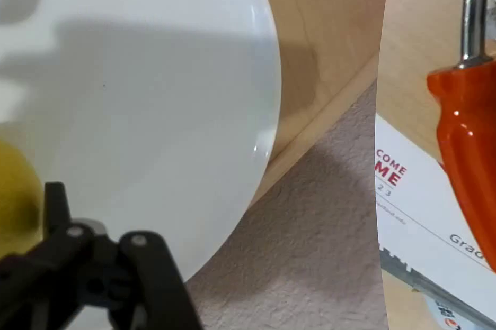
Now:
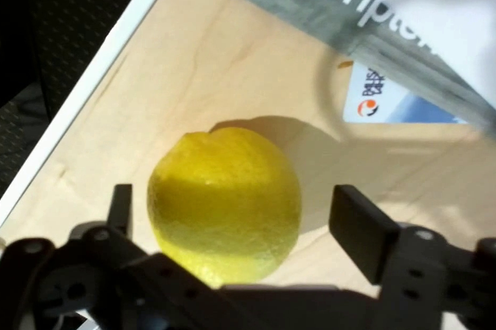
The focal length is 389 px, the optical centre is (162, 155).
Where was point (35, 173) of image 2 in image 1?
out of view
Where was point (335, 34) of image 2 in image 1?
out of view
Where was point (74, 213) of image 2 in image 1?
out of view
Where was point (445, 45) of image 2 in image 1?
out of view
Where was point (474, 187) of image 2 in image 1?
out of view
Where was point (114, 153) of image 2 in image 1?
out of view
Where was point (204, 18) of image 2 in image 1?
out of view
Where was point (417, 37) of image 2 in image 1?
out of view
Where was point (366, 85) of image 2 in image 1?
out of view
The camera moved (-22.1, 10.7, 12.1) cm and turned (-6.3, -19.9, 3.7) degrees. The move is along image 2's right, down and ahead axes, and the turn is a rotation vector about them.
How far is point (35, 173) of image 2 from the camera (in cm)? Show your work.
In image 1: out of view, so can't triangulate
Depth by eye ≈ 21.7 cm
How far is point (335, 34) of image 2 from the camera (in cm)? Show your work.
In image 1: out of view, so can't triangulate
Depth by eye ≈ 16.5 cm
